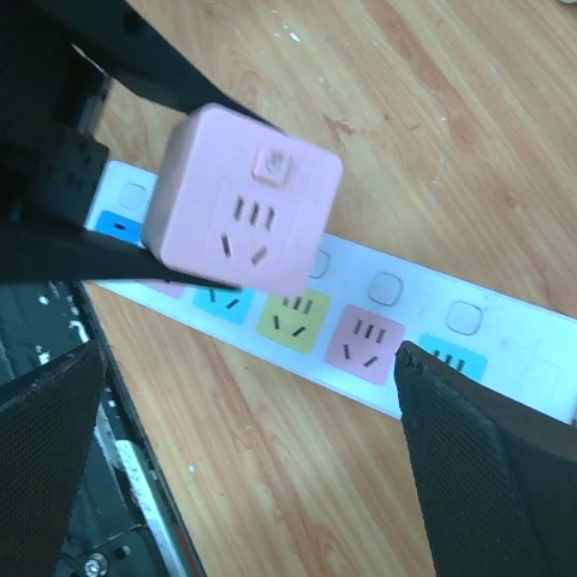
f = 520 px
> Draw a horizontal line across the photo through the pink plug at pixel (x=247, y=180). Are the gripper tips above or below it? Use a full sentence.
The gripper tips appear below the pink plug at pixel (x=247, y=180) in the photo.
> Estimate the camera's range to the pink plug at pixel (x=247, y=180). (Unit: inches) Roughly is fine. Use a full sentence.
The distance between the lens and the pink plug at pixel (x=247, y=180) is 7 in.
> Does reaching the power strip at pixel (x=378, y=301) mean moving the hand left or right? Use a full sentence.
To reach the power strip at pixel (x=378, y=301), the hand has to go right.
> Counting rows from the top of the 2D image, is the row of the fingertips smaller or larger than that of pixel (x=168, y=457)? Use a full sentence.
The row number is smaller for the fingertips.
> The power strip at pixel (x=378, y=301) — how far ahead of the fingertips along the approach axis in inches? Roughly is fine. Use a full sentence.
Depth-wise, along the approach, the power strip at pixel (x=378, y=301) lies in front of the fingers by 3 in.
